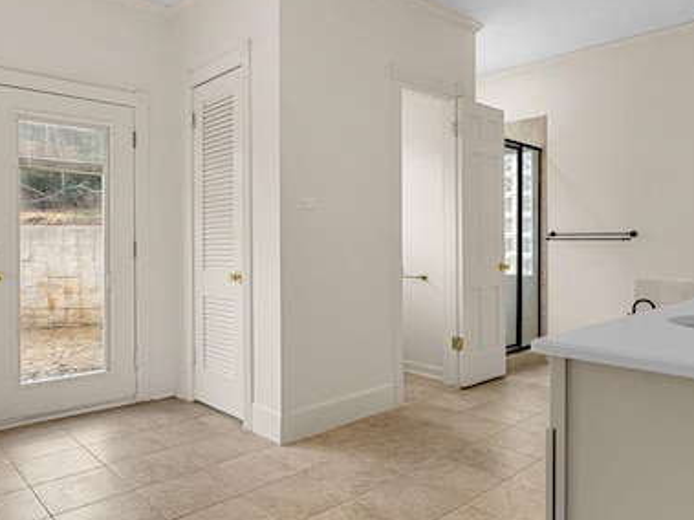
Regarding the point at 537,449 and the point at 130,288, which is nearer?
the point at 537,449

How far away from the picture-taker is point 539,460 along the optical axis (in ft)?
9.28

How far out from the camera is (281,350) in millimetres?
3015

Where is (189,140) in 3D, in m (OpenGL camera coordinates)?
(-1.10, 0.83, -3.75)

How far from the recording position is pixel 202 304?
3655 millimetres

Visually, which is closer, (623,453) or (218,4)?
(623,453)

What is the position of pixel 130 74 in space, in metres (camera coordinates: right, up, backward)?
(-1.47, 1.26, -3.63)

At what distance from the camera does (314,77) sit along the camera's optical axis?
10.3ft

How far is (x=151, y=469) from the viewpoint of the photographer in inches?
104

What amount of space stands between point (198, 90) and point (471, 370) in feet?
9.24

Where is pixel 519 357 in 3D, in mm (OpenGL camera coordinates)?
(1556, -893, -5193)

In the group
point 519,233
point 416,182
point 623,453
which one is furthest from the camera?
point 519,233

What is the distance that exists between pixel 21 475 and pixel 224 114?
2.28 m

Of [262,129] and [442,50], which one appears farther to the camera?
[442,50]

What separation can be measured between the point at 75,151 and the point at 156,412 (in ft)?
5.75

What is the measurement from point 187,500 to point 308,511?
0.52m

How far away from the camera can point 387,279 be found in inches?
141

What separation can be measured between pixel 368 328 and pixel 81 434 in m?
1.79

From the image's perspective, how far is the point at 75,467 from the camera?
2.64 m

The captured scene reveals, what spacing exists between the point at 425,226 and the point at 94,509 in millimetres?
3062

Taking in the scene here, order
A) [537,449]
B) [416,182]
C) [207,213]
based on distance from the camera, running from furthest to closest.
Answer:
[416,182] → [207,213] → [537,449]

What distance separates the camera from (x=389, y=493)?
8.02 feet

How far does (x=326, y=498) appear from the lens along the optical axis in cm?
238
